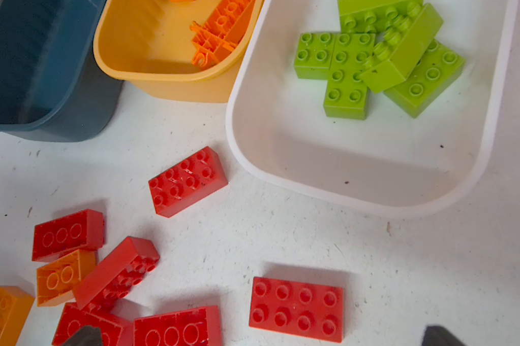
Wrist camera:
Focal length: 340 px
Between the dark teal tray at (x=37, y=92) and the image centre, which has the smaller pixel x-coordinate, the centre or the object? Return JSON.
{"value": "the object"}

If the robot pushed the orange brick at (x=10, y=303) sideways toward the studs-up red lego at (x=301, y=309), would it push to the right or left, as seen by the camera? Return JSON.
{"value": "right"}

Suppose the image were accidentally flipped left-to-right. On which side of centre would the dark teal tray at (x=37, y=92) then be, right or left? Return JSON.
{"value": "right"}

